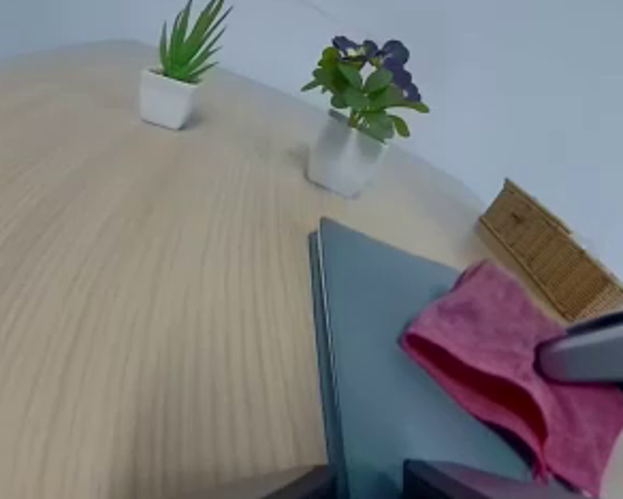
the spot at pixel (323, 69) depth (from camera)	276 millimetres
the spot at pixel (596, 395) depth (from camera)	138 millimetres
the spot at pixel (427, 62) depth (from camera)	811 millimetres
